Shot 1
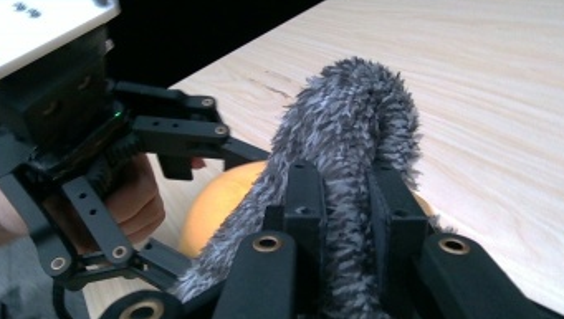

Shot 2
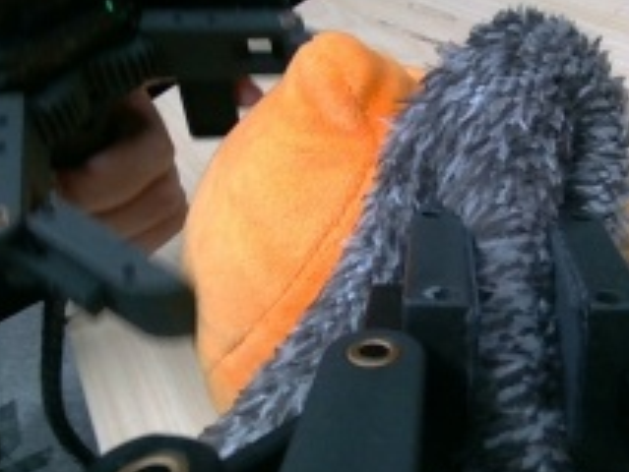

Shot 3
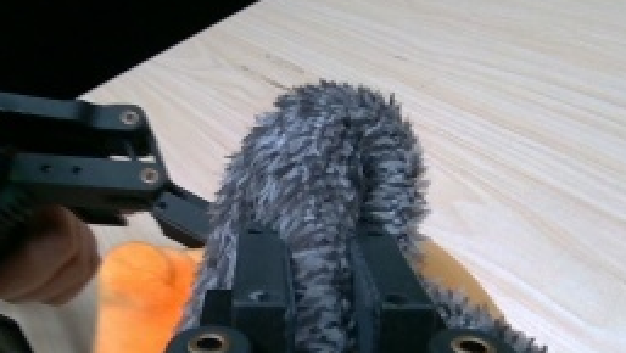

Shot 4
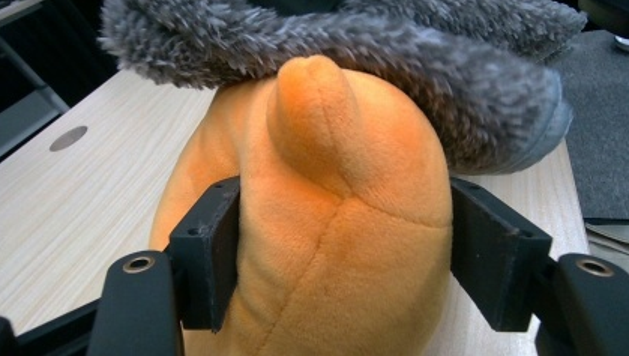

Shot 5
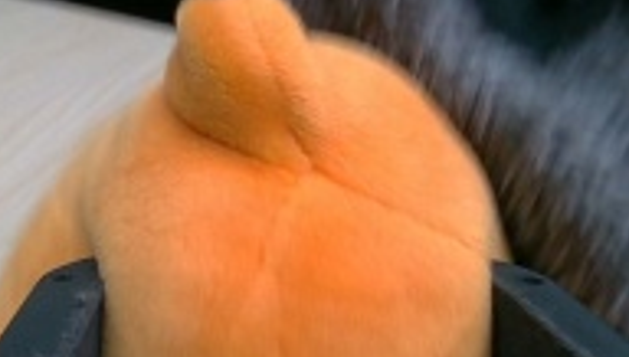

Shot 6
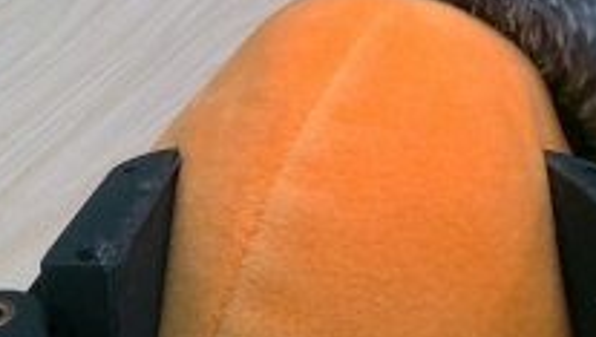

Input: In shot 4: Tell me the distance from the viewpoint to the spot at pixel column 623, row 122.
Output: Looks like 96.8 centimetres.
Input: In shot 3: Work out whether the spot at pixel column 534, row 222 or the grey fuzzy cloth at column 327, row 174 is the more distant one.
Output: The spot at pixel column 534, row 222 is more distant.
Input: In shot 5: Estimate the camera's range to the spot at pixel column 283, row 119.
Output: I'd estimate 8.6 centimetres.
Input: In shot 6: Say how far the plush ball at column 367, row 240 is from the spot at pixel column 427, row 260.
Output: They're about 0.8 centimetres apart.
